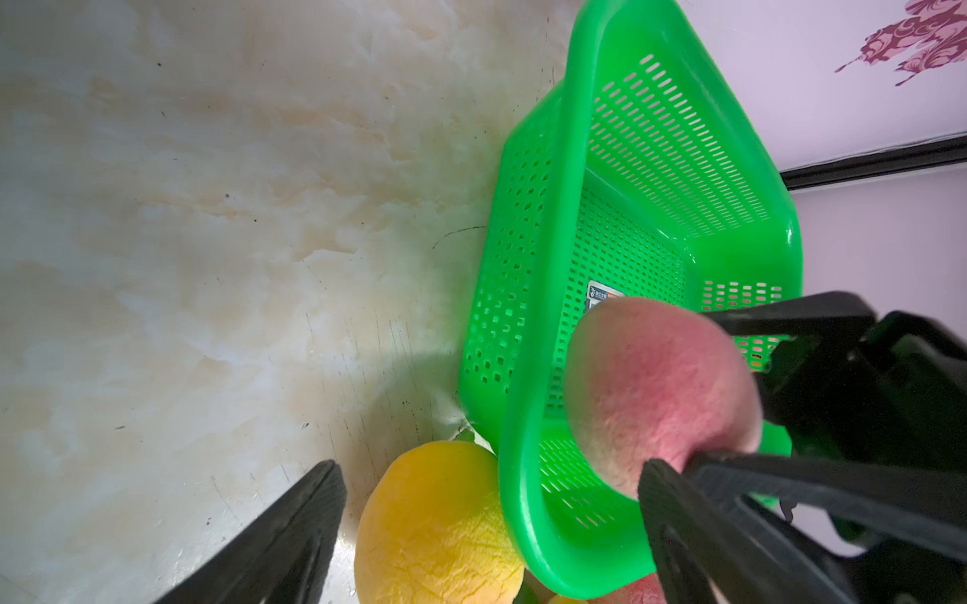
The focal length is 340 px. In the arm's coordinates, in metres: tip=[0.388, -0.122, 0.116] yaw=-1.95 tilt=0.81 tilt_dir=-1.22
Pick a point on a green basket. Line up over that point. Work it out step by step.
Green basket: pixel (642, 200)
Spot straight below the gripper: (366, 400)
Gap right in the image ≈ 0.245 m
Gap up in the image ≈ 0.135 m
Image right, in the arm's axes = (cos(yaw), sin(yaw)) = (cos(-1.95), sin(-1.95)) = (-0.370, -0.929)
Image up, in the arm's axes = (-sin(yaw), cos(yaw)) = (0.929, -0.370)
Move = gap right × image right + gap up × image up = 0.245 × (-0.370, -0.929) + 0.135 × (0.929, -0.370) = (0.035, -0.278) m
New position = tip + move = (0.388, -0.122) + (0.035, -0.278) = (0.423, -0.400) m
Distance to move = √(0.035² + (-0.278)²) = 0.280 m
Lined up before the move (within 0.02 m)? 0.280 ≥ 0.02, so no
